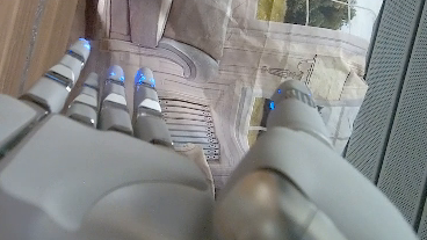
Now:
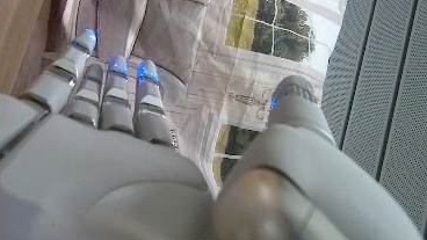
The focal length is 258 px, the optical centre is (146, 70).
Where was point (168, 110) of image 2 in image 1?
[201, 87]
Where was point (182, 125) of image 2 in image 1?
[216, 101]
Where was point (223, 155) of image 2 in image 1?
[258, 128]
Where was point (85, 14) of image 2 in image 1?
[117, 2]
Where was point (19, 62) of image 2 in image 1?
[63, 51]
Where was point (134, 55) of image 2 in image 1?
[165, 36]
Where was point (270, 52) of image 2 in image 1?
[305, 22]
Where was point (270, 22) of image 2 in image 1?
out of view
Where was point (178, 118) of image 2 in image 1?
[211, 94]
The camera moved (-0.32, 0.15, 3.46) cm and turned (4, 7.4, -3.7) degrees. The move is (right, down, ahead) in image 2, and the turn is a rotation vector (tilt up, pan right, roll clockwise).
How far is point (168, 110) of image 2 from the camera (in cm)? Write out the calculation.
Match in image 1: (201, 87)
Lens distortion: small
Corrected for the turn = (201, 87) rotated by (-4, -7.4, 3.7) degrees = (165, 107)
Shift in x = 165 - 168 = -3 px, too small to triangulate
Depth ≈ 65.7 cm
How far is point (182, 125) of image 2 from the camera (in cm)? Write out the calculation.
Match in image 1: (216, 101)
Lens distortion: small
Corrected for the turn = (216, 101) rotated by (-4, -7.4, 3.7) degrees = (179, 122)
Shift in x = 179 - 182 = -3 px, too small to triangulate
Depth ≈ 66.1 cm
